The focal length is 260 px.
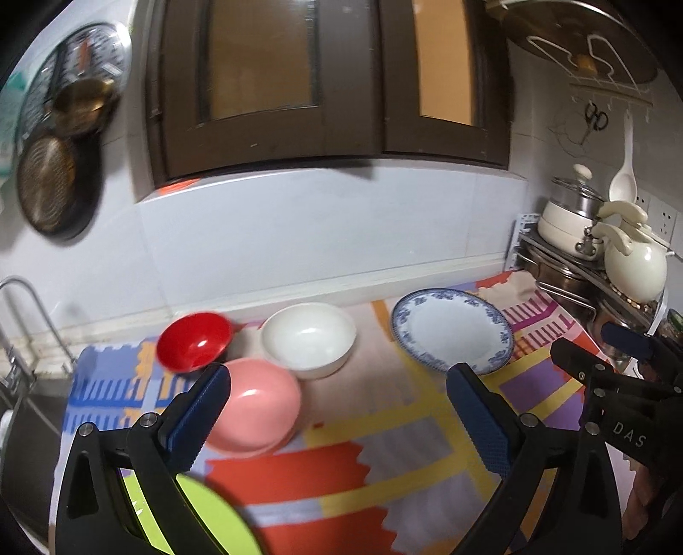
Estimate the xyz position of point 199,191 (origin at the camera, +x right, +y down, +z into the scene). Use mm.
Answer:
(-193, -138, 310)

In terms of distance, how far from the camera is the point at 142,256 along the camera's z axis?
32.6 centimetres

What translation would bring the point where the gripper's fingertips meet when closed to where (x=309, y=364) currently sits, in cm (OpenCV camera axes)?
(-3.9, 6.8, 22.1)

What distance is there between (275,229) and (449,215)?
0.311 metres

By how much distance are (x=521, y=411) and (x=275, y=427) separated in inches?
12.36

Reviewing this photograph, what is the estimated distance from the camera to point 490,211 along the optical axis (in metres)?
0.462

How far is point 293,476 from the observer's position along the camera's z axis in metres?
0.221

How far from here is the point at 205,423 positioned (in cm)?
7.8

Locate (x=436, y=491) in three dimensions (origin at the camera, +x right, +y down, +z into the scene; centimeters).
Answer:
(10.0, 20.5, 19.6)

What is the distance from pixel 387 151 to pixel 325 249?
21.3 centimetres

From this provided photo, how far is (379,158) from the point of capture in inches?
15.52

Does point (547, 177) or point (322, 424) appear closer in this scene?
point (322, 424)

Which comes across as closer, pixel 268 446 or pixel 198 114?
pixel 268 446

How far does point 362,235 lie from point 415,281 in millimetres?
140

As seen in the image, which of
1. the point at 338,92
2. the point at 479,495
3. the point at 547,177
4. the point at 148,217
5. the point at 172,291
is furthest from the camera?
the point at 547,177

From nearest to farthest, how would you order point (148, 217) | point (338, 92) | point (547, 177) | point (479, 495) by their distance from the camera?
point (479, 495)
point (338, 92)
point (148, 217)
point (547, 177)

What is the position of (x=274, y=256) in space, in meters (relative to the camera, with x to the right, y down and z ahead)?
(-0.099, -0.052, 0.395)

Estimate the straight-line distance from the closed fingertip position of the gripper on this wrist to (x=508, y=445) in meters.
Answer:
0.091

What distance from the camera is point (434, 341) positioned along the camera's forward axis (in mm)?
385

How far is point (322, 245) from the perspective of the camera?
0.409 meters

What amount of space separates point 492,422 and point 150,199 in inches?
16.93

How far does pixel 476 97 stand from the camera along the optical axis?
1.309 feet

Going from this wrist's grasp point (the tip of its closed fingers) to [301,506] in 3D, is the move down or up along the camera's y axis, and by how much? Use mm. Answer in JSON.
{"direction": "down", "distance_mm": 178}

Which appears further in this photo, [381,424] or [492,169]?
[492,169]

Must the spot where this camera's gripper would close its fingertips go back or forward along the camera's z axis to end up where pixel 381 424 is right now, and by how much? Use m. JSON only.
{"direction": "forward", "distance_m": 0.145}

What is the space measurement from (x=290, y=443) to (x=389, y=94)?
0.541 metres

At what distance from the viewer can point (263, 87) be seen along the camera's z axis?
301mm
